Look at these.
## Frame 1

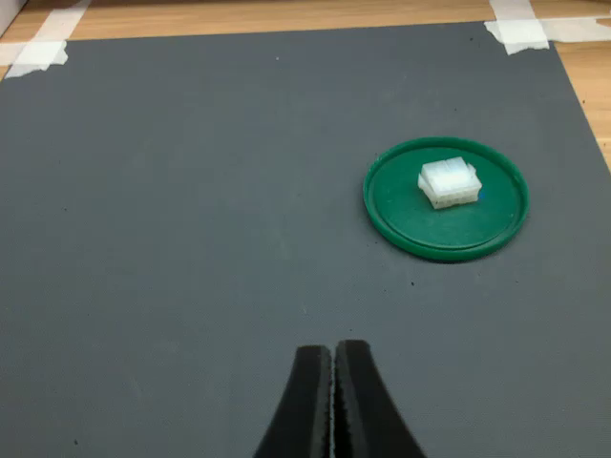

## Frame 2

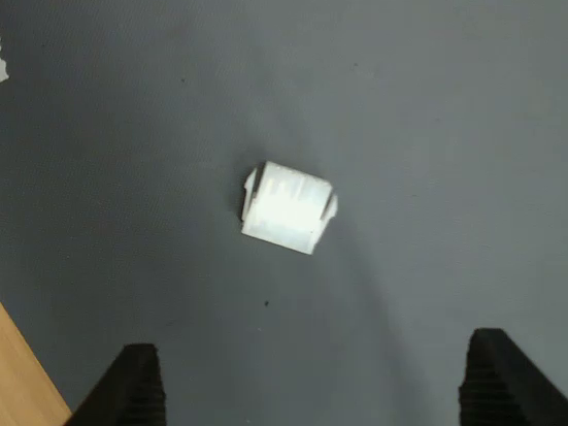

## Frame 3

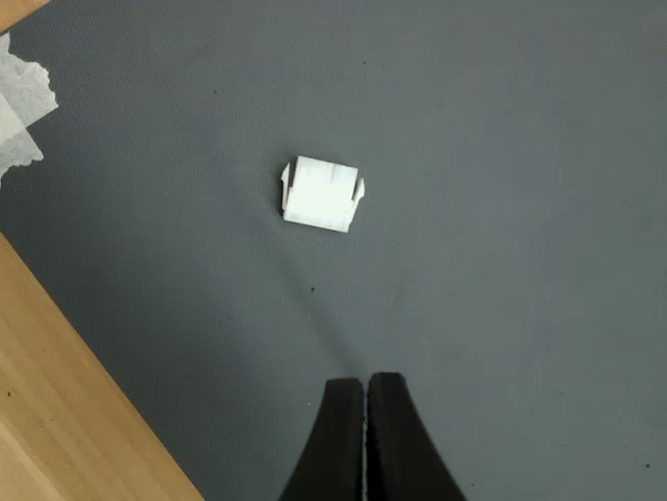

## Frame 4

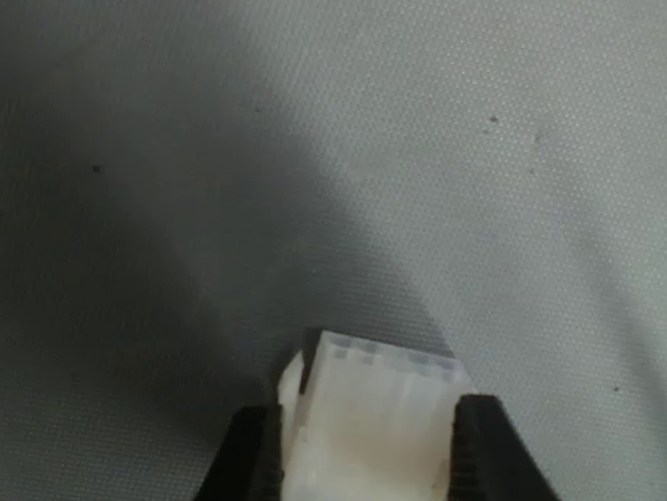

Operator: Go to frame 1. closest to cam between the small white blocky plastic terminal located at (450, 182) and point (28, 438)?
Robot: Point (28, 438) is the nearer one.
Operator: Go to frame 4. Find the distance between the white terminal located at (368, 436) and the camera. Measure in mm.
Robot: 122 mm or so.
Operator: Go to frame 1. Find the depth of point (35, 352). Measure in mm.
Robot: The camera is 275 mm from point (35, 352).
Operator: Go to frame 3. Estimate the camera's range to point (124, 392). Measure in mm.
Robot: That's 244 mm.
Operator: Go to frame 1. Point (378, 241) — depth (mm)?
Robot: 300 mm from the camera.
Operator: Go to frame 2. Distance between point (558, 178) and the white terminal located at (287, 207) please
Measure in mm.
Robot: It comes to 93 mm.
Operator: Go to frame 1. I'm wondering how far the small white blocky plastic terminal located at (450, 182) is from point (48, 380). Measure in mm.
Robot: approx 217 mm
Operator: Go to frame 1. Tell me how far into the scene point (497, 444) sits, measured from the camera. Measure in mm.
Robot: It's roughly 229 mm from the lens.
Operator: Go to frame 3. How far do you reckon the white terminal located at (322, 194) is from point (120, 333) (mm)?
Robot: Around 93 mm, point to point.
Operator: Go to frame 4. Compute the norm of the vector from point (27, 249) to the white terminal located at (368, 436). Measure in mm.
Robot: About 57 mm apart.
